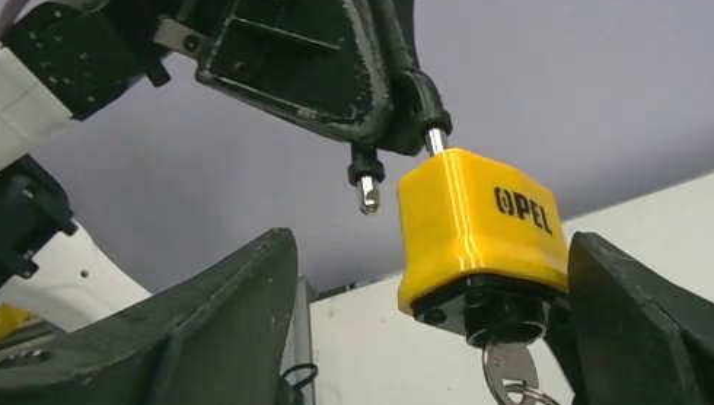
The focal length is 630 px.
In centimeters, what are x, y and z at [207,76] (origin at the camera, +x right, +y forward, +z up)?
(-4.9, 22.0, 4.3)

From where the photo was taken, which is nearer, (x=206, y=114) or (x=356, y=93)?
(x=356, y=93)

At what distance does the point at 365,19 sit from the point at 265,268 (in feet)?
0.316

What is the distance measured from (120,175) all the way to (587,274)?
0.736 meters

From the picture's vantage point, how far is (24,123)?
38.7cm

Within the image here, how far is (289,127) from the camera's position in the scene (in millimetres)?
768

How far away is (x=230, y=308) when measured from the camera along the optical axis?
0.108m

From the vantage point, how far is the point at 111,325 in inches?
3.81

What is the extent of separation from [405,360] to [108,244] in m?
0.399

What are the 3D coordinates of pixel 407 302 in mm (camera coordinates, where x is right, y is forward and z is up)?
(11, 138, -21)

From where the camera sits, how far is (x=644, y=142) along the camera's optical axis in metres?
0.830

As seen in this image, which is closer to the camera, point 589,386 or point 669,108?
point 589,386

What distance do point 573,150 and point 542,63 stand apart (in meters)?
0.142

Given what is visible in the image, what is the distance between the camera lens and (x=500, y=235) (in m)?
0.138

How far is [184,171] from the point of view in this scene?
789 mm

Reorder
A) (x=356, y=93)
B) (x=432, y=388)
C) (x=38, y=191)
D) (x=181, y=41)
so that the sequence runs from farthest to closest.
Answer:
(x=432, y=388) > (x=38, y=191) > (x=181, y=41) > (x=356, y=93)

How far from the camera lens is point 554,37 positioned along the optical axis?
734mm

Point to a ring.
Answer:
(552, 404)
